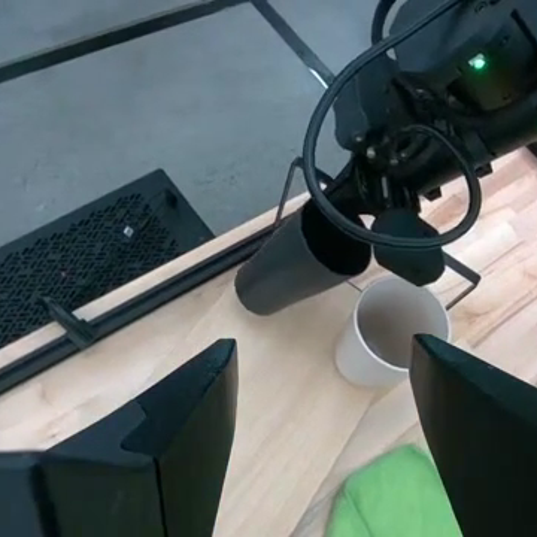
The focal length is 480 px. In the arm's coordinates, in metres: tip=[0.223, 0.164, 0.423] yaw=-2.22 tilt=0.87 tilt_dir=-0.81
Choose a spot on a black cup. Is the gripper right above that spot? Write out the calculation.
Black cup: pixel (296, 267)
Going straight down, the gripper lands at: (211, 499)
Gap right in the image ≈ 0.049 m
Gap up in the image ≈ 0.164 m
Image right, in the arm's axes = (cos(yaw), sin(yaw)) = (cos(-2.22), sin(-2.22)) = (-0.605, -0.797)
Image up, in the arm's axes = (-sin(yaw), cos(yaw)) = (0.797, -0.605)
Move = gap right × image right + gap up × image up = 0.049 × (-0.605, -0.797) + 0.164 × (0.797, -0.605) = (0.101, -0.138) m
New position = tip + move = (0.223, 0.164) + (0.101, -0.138) = (0.324, 0.026) m
Distance to move = √(0.101² + (-0.138)²) = 0.171 m
Lined up (within 0.02 m)? 0.171 ≥ 0.02, so no
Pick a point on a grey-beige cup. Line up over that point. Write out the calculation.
Grey-beige cup: pixel (388, 331)
Going straight down, the gripper lands at: (211, 499)
Gap right in the image ≈ 0.160 m
Gap up in the image ≈ 0.147 m
Image right, in the arm's axes = (cos(yaw), sin(yaw)) = (cos(-2.22), sin(-2.22)) = (-0.605, -0.797)
Image up, in the arm's axes = (-sin(yaw), cos(yaw)) = (0.797, -0.605)
Move = gap right × image right + gap up × image up = 0.160 × (-0.605, -0.797) + 0.147 × (0.797, -0.605) = (0.020, -0.216) m
New position = tip + move = (0.223, 0.164) + (0.020, -0.216) = (0.243, -0.052) m
Distance to move = √(0.020² + (-0.216)²) = 0.217 m
Lined up to begin with (within 0.02 m)? 0.217 ≥ 0.02, so no
